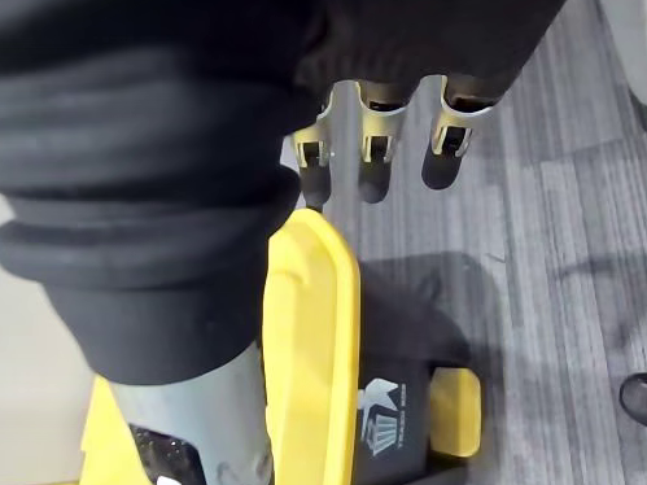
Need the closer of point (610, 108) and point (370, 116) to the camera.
Point (370, 116) is closer to the camera.
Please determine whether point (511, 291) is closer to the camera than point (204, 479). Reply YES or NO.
NO
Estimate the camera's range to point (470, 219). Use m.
Roughly 0.670 m.
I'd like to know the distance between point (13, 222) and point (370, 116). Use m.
That's roughly 0.113 m.
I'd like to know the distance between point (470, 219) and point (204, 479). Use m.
roughly 0.670 m
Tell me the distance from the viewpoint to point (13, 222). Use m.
The depth is 0.050 m.
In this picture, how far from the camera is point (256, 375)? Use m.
It's 0.062 m away.
